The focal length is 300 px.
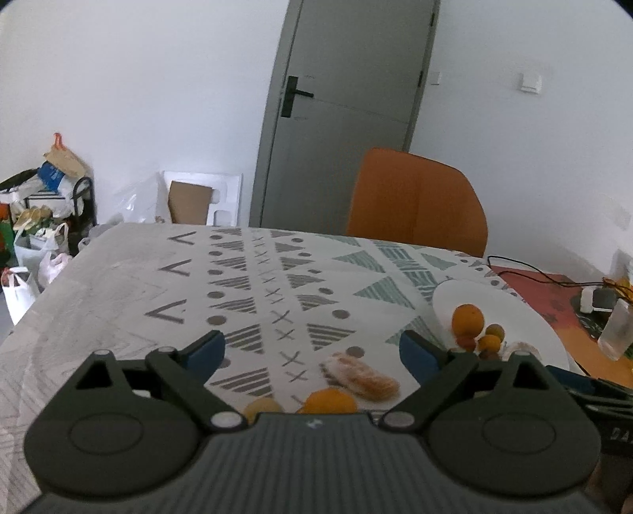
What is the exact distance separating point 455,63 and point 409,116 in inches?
18.22

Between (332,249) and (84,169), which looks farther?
(84,169)

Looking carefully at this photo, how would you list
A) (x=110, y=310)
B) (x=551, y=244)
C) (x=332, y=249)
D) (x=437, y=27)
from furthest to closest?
(x=437, y=27)
(x=551, y=244)
(x=332, y=249)
(x=110, y=310)

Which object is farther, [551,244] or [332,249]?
[551,244]

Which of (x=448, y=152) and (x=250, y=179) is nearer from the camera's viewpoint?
(x=448, y=152)

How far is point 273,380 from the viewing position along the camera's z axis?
0.223m

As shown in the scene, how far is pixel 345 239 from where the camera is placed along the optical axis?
0.503m

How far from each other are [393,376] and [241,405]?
0.445 ft

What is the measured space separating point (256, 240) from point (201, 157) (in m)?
1.266

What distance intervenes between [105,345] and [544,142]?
1264mm

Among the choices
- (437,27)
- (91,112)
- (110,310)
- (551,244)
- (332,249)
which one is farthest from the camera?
(437,27)

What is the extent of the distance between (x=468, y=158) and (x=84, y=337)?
1.460m

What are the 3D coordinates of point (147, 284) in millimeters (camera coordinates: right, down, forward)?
(-185, 22, 291)

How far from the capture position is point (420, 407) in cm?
6.4

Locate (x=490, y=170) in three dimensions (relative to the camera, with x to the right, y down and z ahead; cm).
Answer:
(75.2, -40.0, 104.8)

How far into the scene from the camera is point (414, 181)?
784 mm

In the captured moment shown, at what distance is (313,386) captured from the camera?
22.6 cm

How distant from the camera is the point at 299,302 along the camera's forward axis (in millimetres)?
311

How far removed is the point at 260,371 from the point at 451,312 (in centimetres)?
23.0

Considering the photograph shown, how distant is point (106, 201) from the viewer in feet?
4.613

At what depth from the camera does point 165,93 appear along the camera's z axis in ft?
4.007

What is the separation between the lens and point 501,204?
3.287 ft

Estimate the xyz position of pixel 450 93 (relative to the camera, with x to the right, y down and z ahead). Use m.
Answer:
(0.724, -0.907, 1.245)
